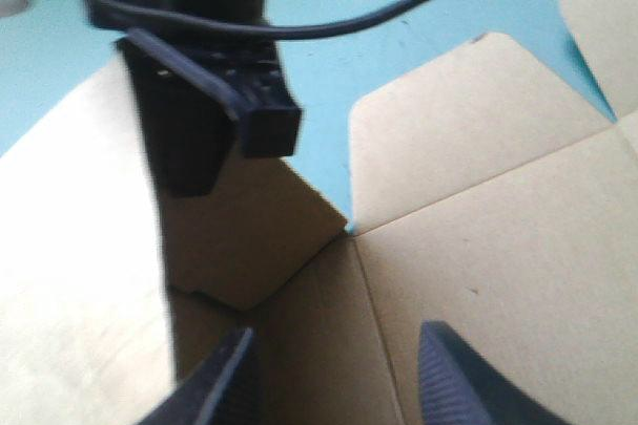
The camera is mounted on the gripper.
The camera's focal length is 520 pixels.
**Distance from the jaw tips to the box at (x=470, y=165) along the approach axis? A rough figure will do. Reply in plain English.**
Only counting the approach direction, the box at (x=470, y=165) is forward of the fingertip plane by 8 in.

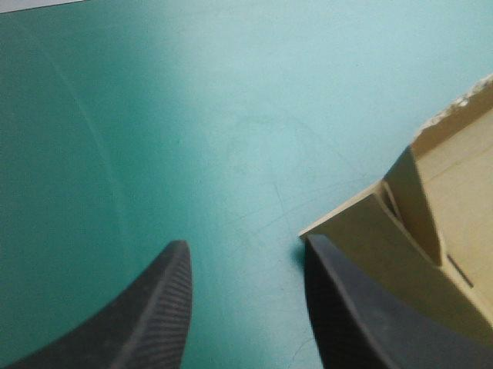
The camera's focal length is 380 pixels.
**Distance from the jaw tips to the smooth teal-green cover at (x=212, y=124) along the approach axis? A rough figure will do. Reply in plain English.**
Only counting the approach direction, the smooth teal-green cover at (x=212, y=124) is forward of the fingertip plane by 12 in.

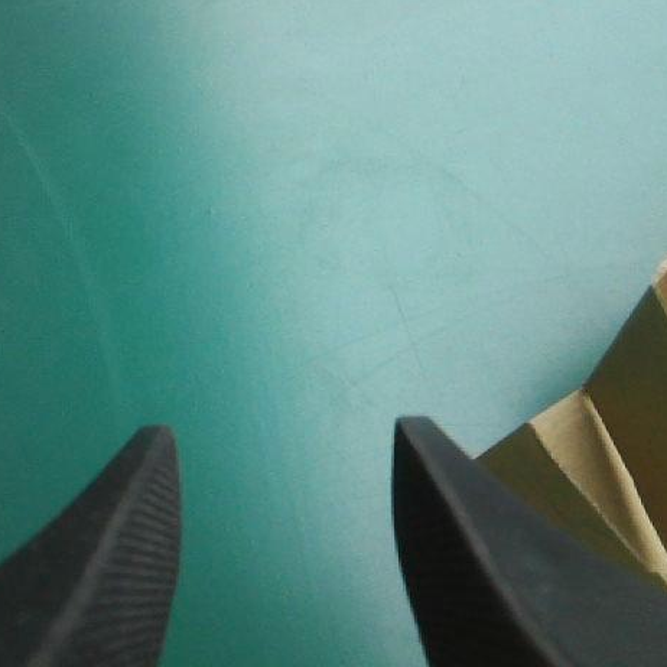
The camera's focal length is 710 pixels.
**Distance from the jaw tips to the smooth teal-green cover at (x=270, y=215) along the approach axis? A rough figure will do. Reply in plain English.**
Only counting the approach direction, the smooth teal-green cover at (x=270, y=215) is forward of the fingertip plane by 11 in.

